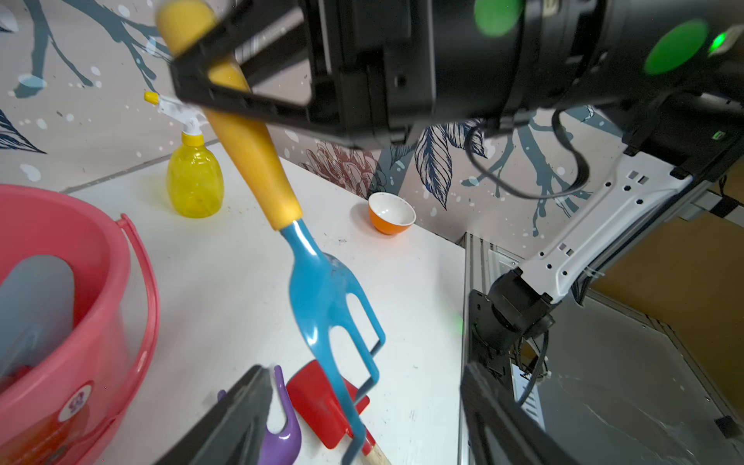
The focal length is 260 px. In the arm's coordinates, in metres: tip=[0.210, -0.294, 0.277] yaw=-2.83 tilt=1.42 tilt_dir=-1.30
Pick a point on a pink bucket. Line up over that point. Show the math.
Pink bucket: pixel (63, 407)
Where the gripper would land: below the image
Error right in the image: about -0.165 m
Error up in the image: about 0.026 m
Image right, in the arm's axes = (cos(yaw), sin(yaw)) = (cos(-2.83), sin(-2.83)) = (-0.952, -0.307)
Image up, in the arm's axes = (-sin(yaw), cos(yaw)) = (0.307, -0.952)
Move = error right * image right + error up * image up = -0.165 * (-0.952, -0.307) + 0.026 * (0.307, -0.952) = (0.165, 0.026) m
New position = tip + move = (0.210, -0.294) + (0.165, 0.026) = (0.375, -0.268) m
Distance to move = sqrt(0.165^2 + 0.026^2) = 0.167 m
Lined up to begin with (within 0.02 m)? 0.167 >= 0.02, so no
